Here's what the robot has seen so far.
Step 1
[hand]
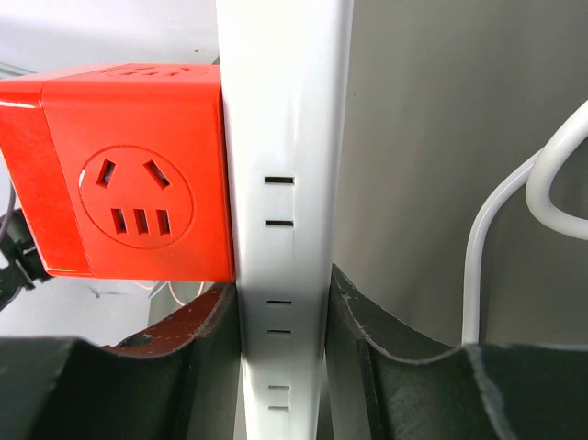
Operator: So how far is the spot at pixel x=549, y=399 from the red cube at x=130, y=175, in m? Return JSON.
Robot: {"result_m": 0.099}
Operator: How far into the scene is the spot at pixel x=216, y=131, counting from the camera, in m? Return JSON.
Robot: {"result_m": 0.093}
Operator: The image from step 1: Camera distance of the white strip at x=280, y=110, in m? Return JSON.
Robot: {"result_m": 0.088}
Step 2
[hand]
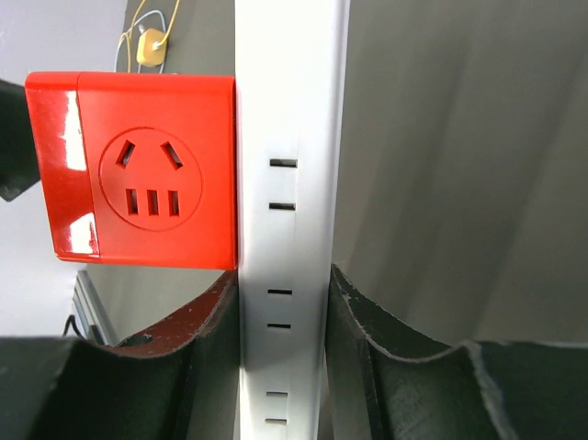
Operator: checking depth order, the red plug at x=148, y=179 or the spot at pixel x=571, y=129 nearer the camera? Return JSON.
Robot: {"result": "red plug at x=148, y=179"}
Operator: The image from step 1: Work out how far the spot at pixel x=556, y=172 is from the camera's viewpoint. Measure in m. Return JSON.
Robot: {"result_m": 0.152}
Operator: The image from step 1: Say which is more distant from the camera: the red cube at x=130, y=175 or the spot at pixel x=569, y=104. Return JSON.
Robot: {"result": "spot at pixel x=569, y=104"}
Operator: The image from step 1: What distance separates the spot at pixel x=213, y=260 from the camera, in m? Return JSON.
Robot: {"result_m": 0.112}
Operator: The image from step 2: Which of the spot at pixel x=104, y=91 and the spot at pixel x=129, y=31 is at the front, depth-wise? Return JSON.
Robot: {"result": "spot at pixel x=104, y=91"}
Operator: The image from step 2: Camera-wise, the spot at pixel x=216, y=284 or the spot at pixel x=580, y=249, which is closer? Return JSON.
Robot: {"result": "spot at pixel x=216, y=284"}
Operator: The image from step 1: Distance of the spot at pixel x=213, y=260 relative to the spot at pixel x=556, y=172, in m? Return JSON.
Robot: {"result_m": 0.147}
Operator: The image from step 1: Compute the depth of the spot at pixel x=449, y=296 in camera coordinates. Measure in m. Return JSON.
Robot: {"result_m": 0.188}
